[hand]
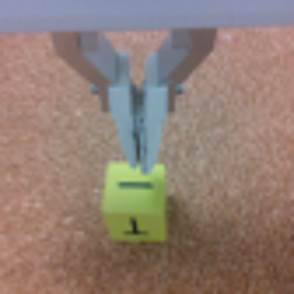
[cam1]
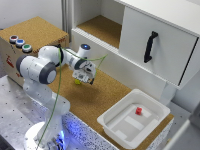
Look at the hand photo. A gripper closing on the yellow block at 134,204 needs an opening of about 4 cm.
